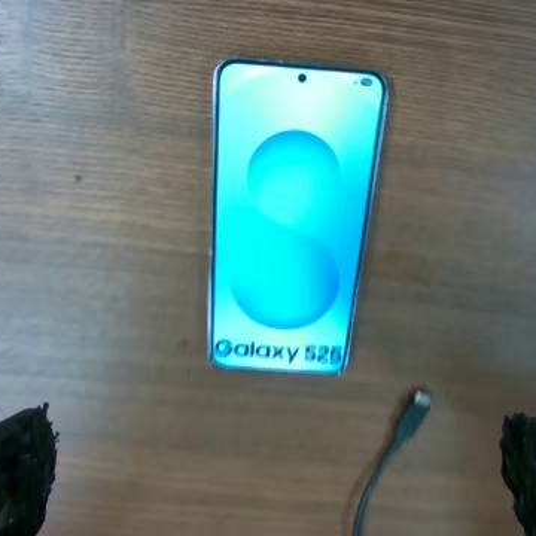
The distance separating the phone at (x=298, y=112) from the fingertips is fourteen centimetres.
